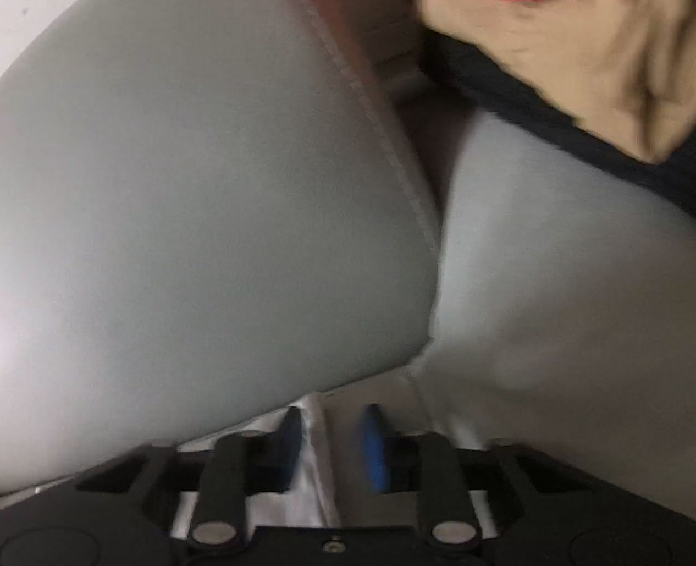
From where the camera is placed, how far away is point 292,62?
0.152m

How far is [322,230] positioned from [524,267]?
0.272ft

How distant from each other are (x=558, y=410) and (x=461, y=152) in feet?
0.363

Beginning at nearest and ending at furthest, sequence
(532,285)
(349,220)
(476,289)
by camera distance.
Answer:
(532,285)
(476,289)
(349,220)

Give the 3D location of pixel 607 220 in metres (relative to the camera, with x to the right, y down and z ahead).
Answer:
(0.070, -0.018, 0.093)

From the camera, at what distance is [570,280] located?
0.331ft

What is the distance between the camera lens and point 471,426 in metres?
0.121

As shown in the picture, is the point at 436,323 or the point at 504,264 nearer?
the point at 504,264

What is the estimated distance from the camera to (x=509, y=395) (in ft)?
0.372

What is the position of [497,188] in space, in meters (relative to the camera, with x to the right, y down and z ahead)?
(0.054, -0.034, 0.137)

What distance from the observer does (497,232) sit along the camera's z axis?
0.440ft

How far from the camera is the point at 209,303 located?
0.552ft

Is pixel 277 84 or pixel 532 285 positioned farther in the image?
pixel 277 84

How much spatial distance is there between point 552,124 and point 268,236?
0.118 meters

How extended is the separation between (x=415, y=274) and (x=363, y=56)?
9.8cm

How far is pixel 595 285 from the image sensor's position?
9.3 cm

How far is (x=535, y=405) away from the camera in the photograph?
102 mm

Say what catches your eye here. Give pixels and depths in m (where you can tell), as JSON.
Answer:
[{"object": "adjoining seat cushion", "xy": [603, 351], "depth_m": 0.086}, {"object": "back cushion", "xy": [191, 213]}]
